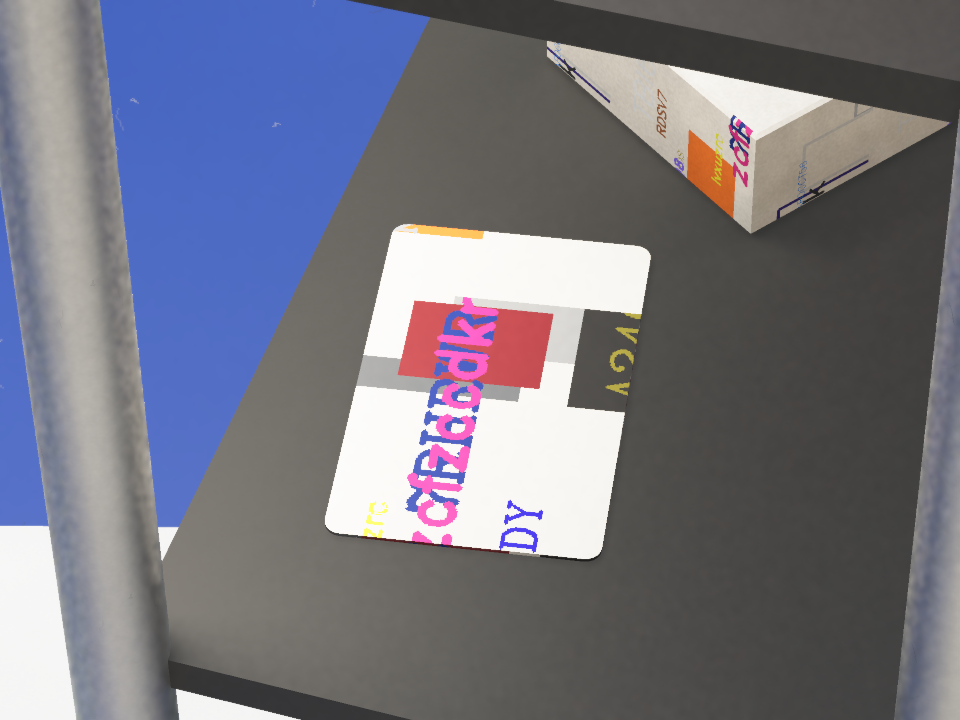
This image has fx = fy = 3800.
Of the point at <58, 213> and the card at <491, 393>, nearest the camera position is the point at <58, 213>.
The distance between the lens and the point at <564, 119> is 32.0 inches.
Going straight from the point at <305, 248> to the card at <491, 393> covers 12.3 inches.
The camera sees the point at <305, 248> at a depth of 41.8 inches.
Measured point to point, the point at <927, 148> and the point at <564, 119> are 3.1 inches apart.
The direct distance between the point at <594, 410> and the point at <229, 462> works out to 2.9 inches.
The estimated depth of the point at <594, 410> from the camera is 29.7 inches.
